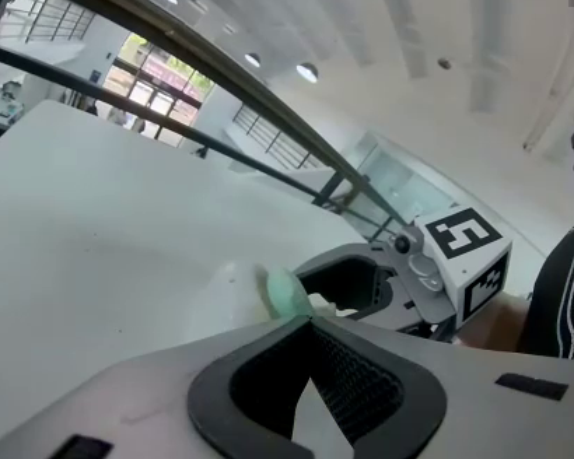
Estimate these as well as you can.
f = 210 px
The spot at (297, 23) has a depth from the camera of 405 cm.
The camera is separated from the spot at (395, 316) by 15 cm.
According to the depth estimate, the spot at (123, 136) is 37 cm from the camera.
